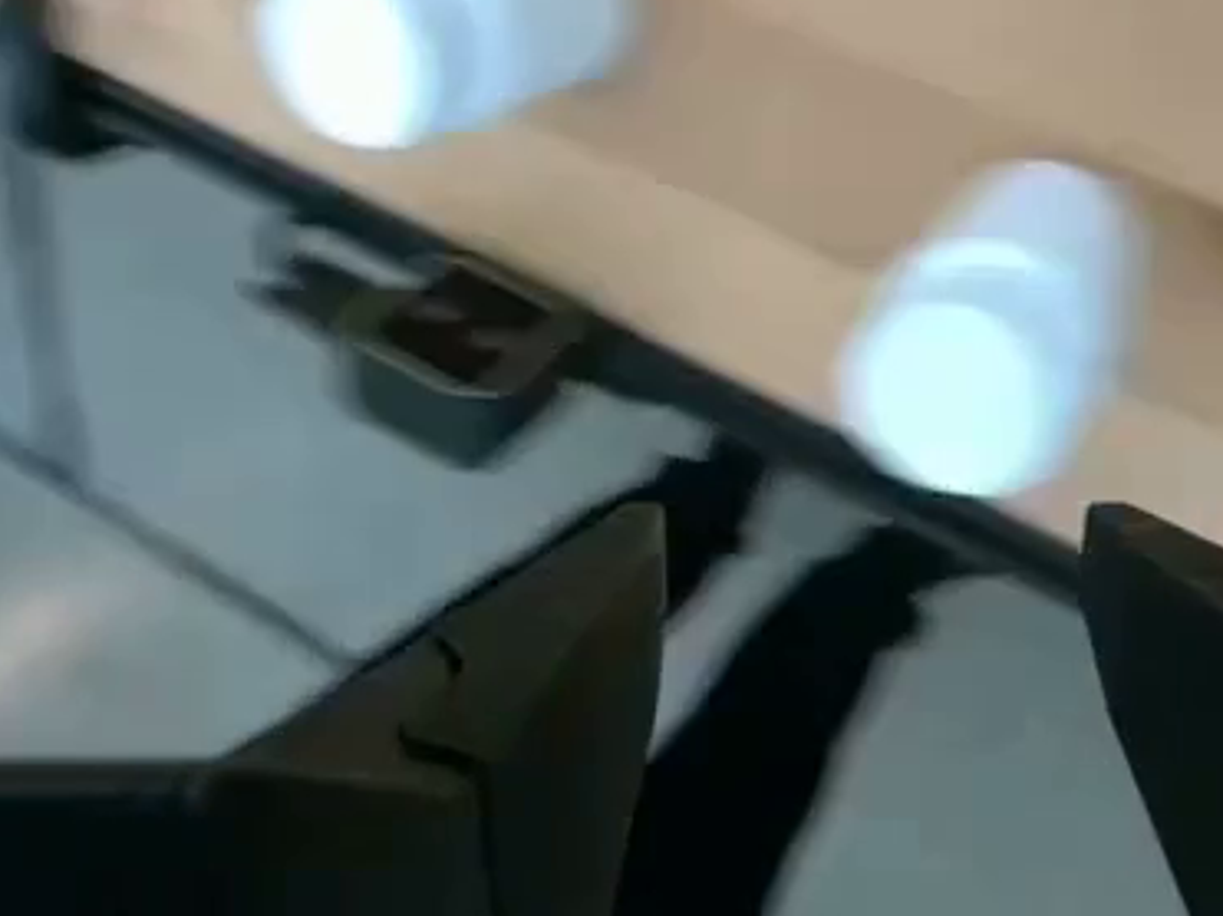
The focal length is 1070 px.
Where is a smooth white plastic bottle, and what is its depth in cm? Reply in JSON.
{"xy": [977, 373], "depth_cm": 17.6}
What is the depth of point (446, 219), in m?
0.31
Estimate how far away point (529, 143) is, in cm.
28.4
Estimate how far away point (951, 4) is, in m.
0.22
